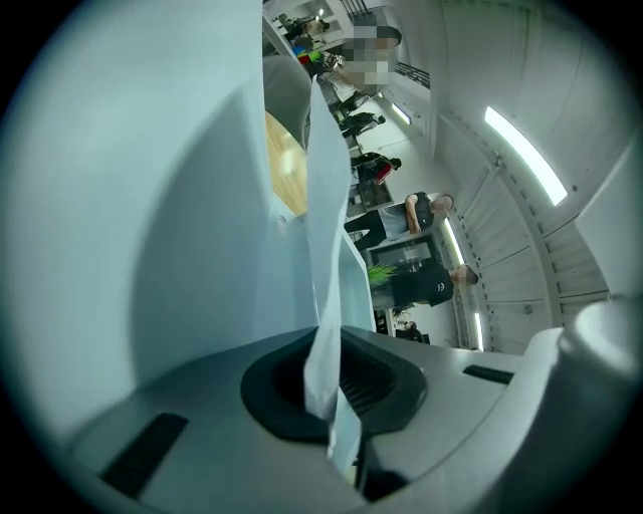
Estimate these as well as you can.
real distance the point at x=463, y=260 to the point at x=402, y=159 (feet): 8.9
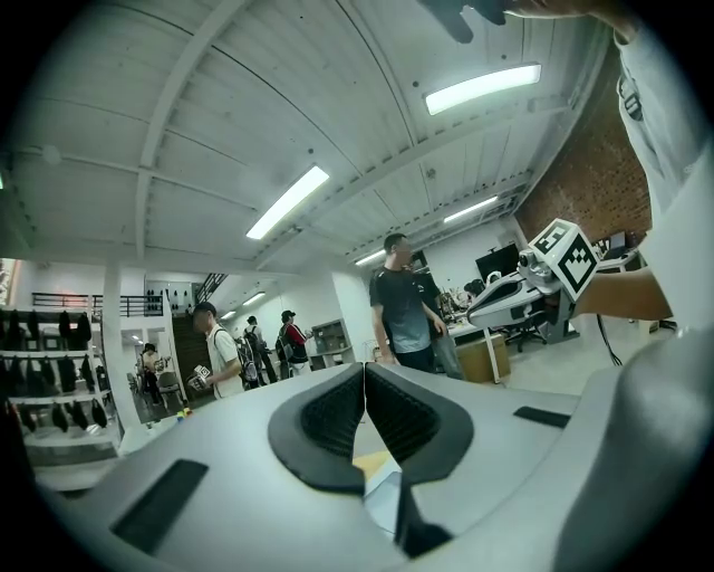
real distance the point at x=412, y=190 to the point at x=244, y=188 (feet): 7.9
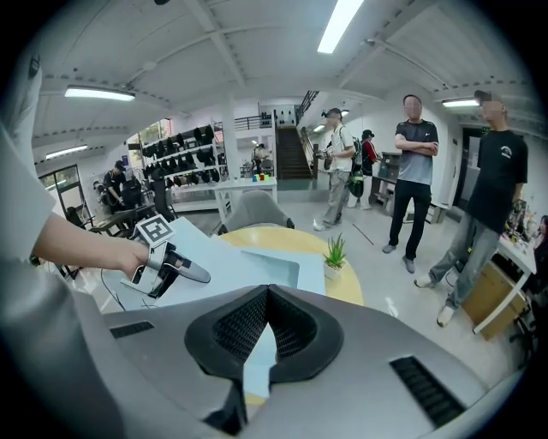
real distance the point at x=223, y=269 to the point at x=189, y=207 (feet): 10.0
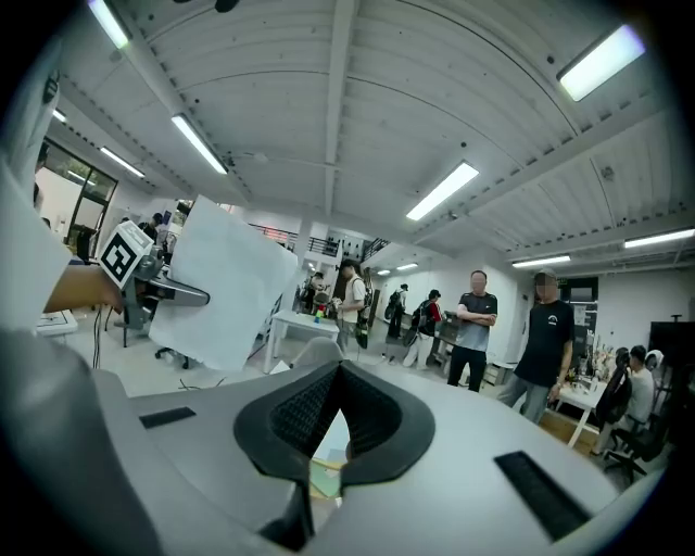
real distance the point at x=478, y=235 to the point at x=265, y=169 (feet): 13.3
